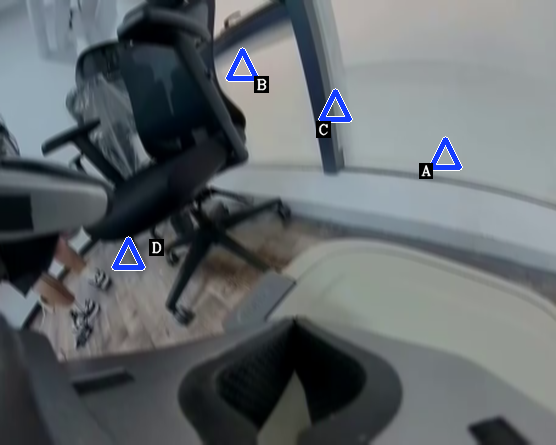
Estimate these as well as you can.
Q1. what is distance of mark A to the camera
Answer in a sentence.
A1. Mark A sits 57.0 centimeters from the camera.

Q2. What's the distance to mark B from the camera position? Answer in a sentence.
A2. Mark B appears at a camera distance of 84.3 centimeters.

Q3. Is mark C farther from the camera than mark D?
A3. no

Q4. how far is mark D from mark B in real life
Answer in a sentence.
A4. In the real scene, mark B and mark D are separated by 146.8 centimeters, point to point.

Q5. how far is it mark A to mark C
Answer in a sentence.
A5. The distance of mark A from mark C is about 53.8 centimeters.

